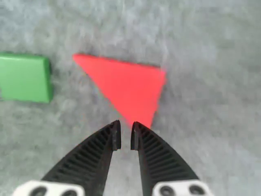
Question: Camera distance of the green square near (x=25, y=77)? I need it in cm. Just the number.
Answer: 13.7

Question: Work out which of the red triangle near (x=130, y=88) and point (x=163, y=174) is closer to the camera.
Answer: point (x=163, y=174)

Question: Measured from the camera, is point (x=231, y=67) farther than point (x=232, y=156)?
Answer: No.

